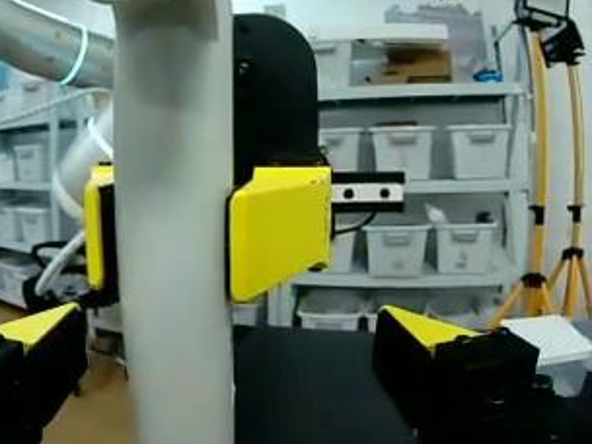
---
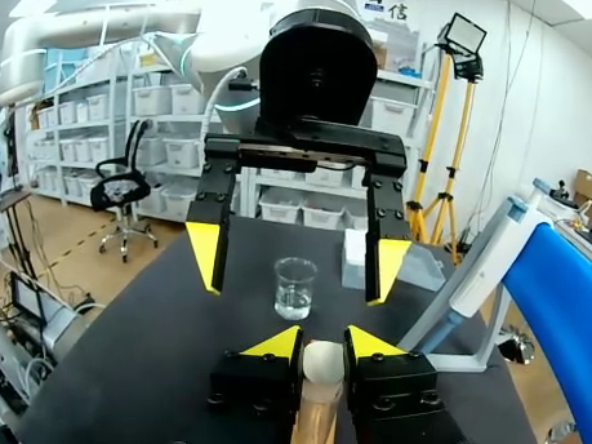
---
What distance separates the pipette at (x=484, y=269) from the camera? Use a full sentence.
Along the camera's viewing axis, the pipette at (x=484, y=269) is 19.4 cm out.
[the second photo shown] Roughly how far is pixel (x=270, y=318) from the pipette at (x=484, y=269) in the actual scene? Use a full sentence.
Taking depth into account, pixel (x=270, y=318) and the pipette at (x=484, y=269) are 32.7 cm apart.
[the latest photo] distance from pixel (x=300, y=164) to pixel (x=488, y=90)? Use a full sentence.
The actual distance between pixel (x=300, y=164) and pixel (x=488, y=90) is close to 253.5 cm.
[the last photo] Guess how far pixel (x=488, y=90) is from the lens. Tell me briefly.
The picture puts pixel (x=488, y=90) at a depth of 174.5 cm.
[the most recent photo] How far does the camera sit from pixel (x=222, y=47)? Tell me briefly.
Measured from the camera, pixel (x=222, y=47) is 25.3 cm away.
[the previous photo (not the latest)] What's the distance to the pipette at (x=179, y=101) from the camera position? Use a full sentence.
The picture puts the pipette at (x=179, y=101) at a depth of 6.6 cm.
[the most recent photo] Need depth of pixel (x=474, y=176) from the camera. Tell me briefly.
The z-distance from the camera to pixel (x=474, y=176) is 205.5 cm.
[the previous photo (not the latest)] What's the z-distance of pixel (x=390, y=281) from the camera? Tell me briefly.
The picture puts pixel (x=390, y=281) at a depth of 180.5 cm.
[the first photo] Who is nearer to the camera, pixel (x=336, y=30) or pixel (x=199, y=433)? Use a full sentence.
Looking at pixel (x=336, y=30) and pixel (x=199, y=433), the camera sits closer to pixel (x=199, y=433).
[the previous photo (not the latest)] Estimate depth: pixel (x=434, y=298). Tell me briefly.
The range from the camera to pixel (x=434, y=298) is 202.0 cm.
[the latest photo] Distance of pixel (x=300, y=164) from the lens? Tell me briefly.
Measured from the camera, pixel (x=300, y=164) is 18.7 cm away.
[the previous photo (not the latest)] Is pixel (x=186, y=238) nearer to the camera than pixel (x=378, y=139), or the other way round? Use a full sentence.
Of pixel (x=378, y=139) and pixel (x=186, y=238), the shallower in depth is pixel (x=186, y=238).
